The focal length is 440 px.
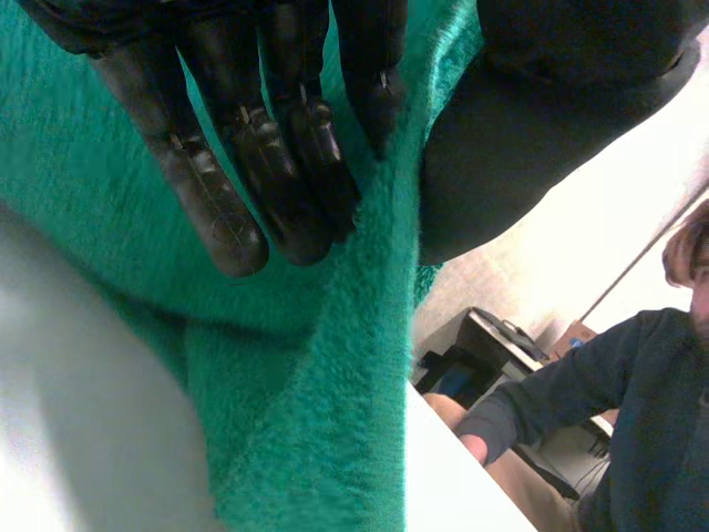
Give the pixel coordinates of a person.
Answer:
(632, 377)

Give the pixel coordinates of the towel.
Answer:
(321, 421)

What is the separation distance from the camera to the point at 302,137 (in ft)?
0.46
